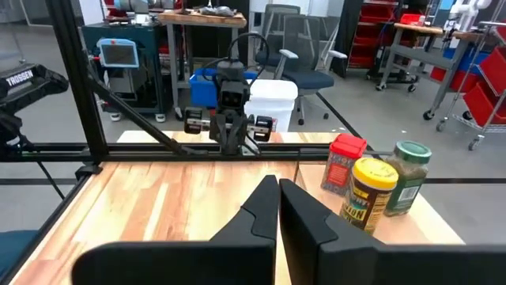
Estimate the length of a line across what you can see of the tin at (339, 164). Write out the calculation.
Actual span ≈ 9.9 cm
Opposite edges: (328, 190), (352, 135)
Apparent span = √((352 − 328)² + (190 − 135)²) = 60 px
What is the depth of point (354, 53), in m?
4.520
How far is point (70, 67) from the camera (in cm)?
57.5
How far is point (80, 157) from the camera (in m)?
0.694
